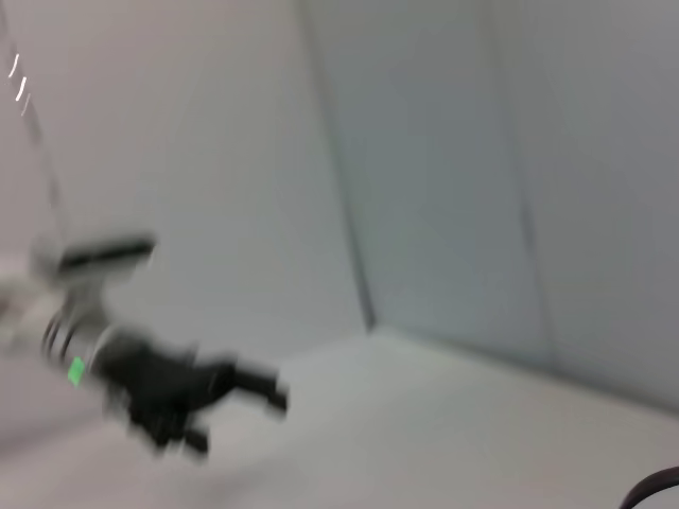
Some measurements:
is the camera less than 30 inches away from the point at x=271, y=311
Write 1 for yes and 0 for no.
0
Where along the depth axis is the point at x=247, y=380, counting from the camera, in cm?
55.0 centimeters, roughly.
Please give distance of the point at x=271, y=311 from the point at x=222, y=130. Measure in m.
0.278 meters
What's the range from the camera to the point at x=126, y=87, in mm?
Roughly 870 millimeters.
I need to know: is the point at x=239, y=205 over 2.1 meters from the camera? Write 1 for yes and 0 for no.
0
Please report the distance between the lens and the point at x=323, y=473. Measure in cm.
Looks like 60.0 centimeters.
